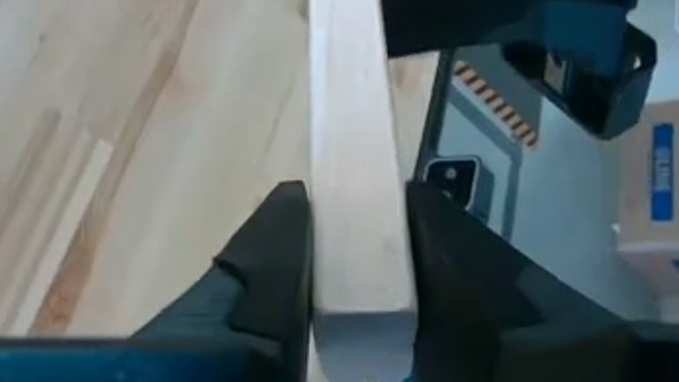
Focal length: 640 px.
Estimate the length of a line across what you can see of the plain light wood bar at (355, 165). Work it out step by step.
True size: about 1.4 cm
Endpoints: (309, 168), (397, 164)
Size in the image = sqrt((397 - 309)^2 + (168 - 164)^2) = 88 px
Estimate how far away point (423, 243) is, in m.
0.09
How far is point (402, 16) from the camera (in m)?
0.17
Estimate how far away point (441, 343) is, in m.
0.07
